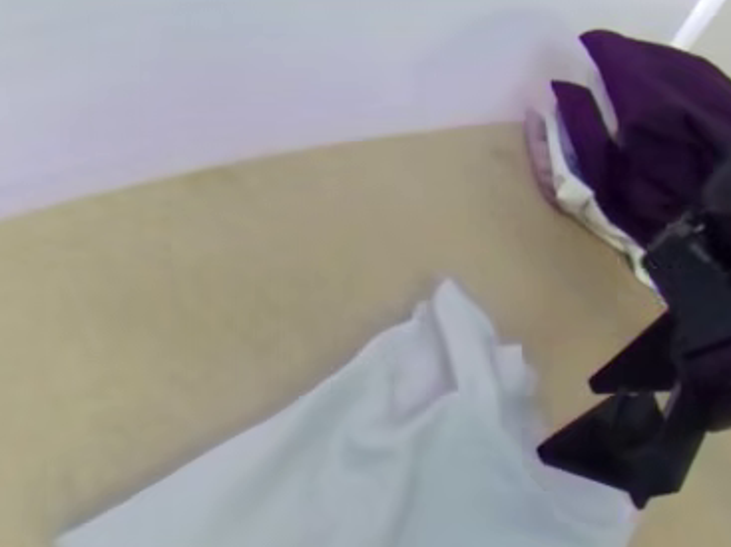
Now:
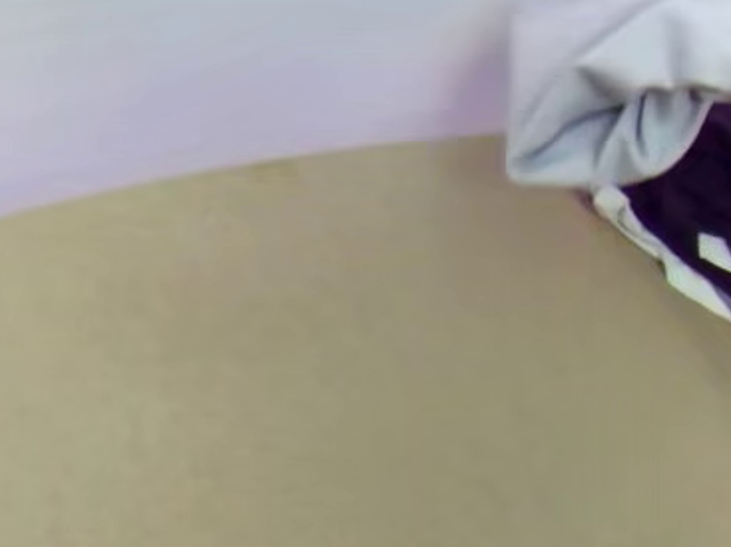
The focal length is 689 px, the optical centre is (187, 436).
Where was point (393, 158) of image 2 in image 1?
[340, 159]
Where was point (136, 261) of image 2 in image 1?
[67, 283]
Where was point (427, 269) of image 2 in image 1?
[377, 276]
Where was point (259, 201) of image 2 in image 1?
[198, 212]
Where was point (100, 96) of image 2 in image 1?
[30, 108]
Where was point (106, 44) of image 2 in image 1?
[33, 54]
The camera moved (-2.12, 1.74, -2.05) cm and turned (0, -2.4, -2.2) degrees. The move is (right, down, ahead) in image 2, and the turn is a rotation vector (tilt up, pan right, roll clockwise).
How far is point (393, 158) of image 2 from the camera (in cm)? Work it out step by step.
In image 1: (340, 159)
Lens distortion: too large to triangulate
Depth by eye ≈ 54.9 cm
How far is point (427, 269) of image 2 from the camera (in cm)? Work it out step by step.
In image 1: (377, 276)
Lens distortion: too large to triangulate
Depth by eye ≈ 50.1 cm
